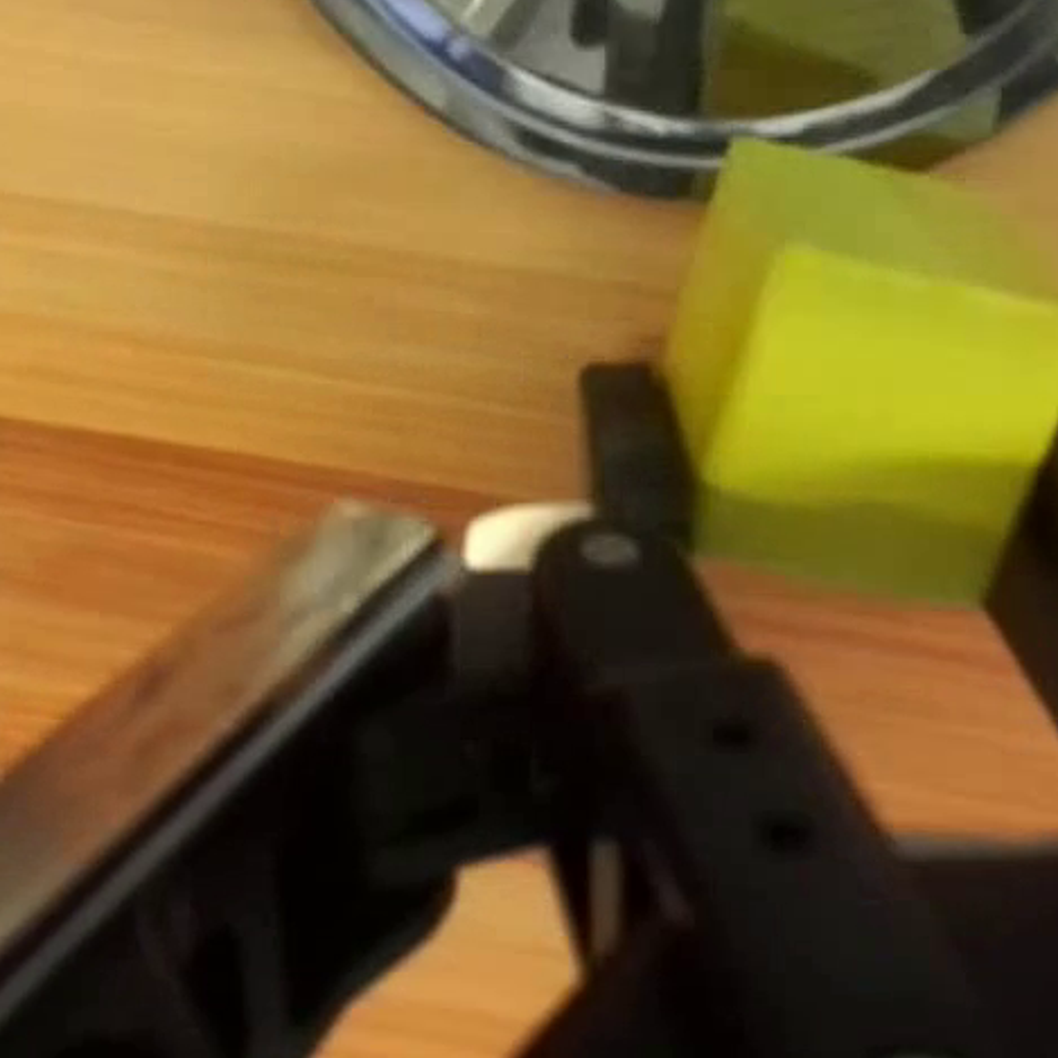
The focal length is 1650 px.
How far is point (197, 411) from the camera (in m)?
0.20
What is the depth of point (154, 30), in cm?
18.0
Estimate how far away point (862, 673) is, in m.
0.21
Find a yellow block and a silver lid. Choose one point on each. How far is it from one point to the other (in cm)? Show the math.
Yellow block: at (874, 418), depth ≈ 14.6 cm
Silver lid: at (734, 23), depth ≈ 16.9 cm
Difference across the image ≈ 4.0 cm
Depth difference = 16.9 − 14.6 = 2.3 cm
Distance = √(difference across the image² + depth difference²) = √(4.0² + 2.3²) = 4.6 cm
